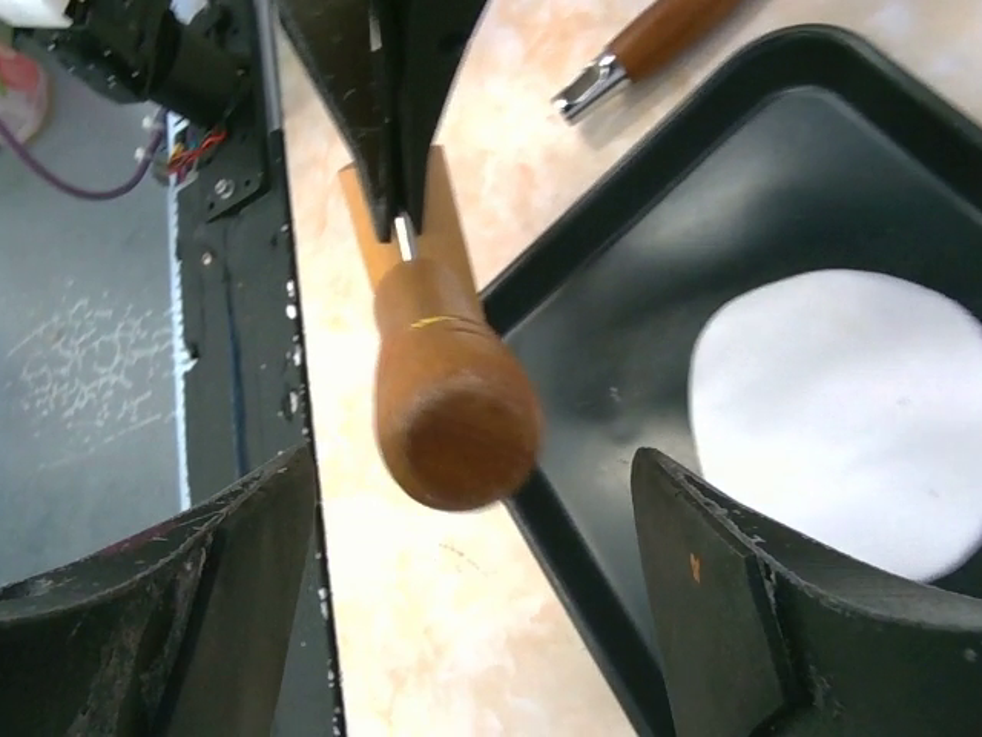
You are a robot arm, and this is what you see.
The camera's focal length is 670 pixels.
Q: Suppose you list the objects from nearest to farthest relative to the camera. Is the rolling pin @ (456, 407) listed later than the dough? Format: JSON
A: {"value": "no"}
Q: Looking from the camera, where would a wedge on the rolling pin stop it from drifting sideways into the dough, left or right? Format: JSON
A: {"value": "right"}
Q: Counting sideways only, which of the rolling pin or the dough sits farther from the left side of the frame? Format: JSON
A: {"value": "the dough"}
